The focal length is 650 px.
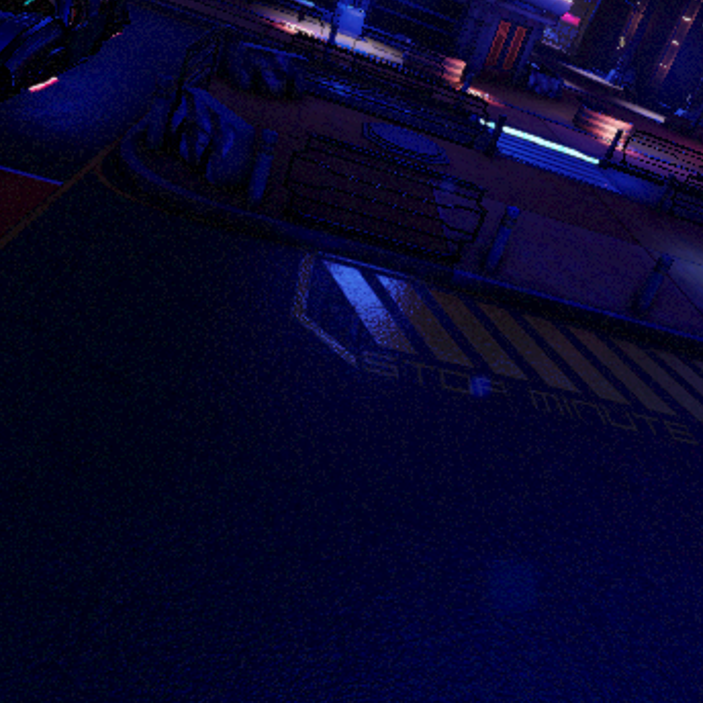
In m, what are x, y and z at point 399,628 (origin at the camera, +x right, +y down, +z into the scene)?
(0.37, 1.88, 4.80)

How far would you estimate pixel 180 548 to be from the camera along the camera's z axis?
4.91 metres

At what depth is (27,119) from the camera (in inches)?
390

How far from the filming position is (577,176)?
1782cm

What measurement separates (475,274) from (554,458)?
358 centimetres

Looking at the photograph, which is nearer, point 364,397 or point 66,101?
point 364,397

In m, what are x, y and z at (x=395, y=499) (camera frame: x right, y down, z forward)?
(0.41, 1.23, 5.76)

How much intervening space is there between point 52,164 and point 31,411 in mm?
4695

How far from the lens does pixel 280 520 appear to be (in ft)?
17.4

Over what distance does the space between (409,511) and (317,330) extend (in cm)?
259

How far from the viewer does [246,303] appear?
24.9 ft

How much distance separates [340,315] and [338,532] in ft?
10.4

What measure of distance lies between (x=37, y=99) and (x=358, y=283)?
604cm

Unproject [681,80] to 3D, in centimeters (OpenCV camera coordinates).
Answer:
(2288, -1881, 4055)

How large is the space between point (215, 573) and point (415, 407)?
2721mm

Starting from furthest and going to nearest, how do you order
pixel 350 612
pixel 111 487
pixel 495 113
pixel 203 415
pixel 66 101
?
pixel 495 113
pixel 66 101
pixel 203 415
pixel 111 487
pixel 350 612

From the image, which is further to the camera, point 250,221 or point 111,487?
point 250,221

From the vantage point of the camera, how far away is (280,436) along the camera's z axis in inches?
237

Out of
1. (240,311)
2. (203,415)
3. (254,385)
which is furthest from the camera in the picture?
(240,311)

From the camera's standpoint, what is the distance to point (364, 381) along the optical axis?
23.0 ft

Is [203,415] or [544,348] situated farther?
[544,348]

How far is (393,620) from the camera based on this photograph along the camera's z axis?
4842 mm

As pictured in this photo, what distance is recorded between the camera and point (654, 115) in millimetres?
38700
